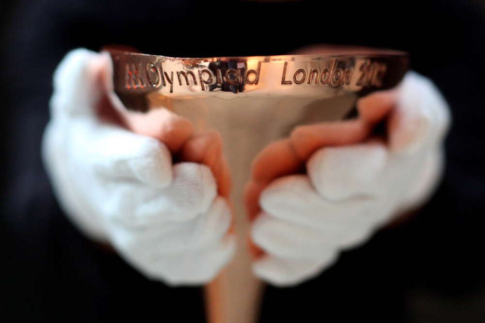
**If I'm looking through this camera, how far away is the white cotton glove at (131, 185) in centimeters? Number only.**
25.9

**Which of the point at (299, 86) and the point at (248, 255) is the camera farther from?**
point at (248, 255)

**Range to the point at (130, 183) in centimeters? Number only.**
25.9

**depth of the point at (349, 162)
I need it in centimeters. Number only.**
25.3

